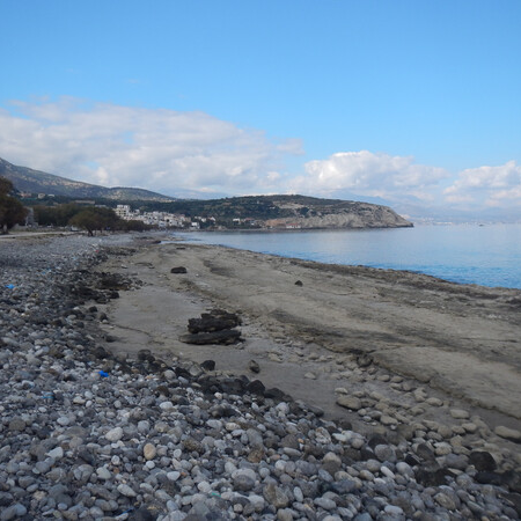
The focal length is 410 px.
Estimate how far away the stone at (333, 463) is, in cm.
490.6
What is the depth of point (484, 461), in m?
5.484
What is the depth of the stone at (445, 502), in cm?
448.8
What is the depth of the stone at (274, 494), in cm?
399.2
